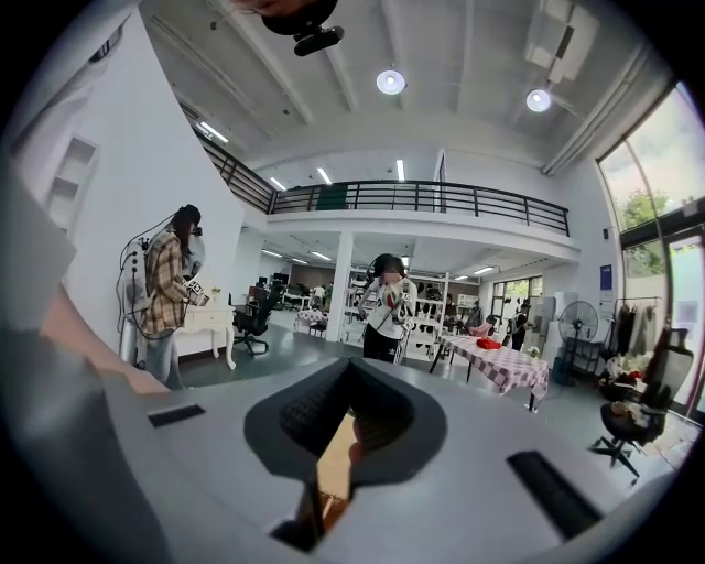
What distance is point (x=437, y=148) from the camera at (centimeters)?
Somewhere near 324.6 centimeters.
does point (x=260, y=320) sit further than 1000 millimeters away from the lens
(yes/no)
yes
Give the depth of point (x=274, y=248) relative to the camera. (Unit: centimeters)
Estimated at 660.4 centimeters.
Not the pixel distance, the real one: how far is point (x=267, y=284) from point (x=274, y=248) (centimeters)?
It comes to 173.8 centimeters.
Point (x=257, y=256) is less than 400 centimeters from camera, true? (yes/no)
no
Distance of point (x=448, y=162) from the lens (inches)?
Roughly 126.4 inches.
